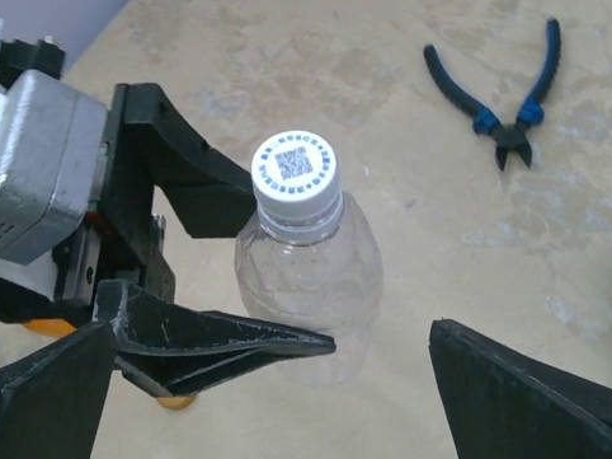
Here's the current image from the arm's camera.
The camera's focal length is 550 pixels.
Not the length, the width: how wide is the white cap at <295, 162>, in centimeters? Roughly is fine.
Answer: Approximately 3 cm.
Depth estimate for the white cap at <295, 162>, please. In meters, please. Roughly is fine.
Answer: Approximately 0.18 m.
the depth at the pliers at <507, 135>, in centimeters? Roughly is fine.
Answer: Approximately 45 cm.
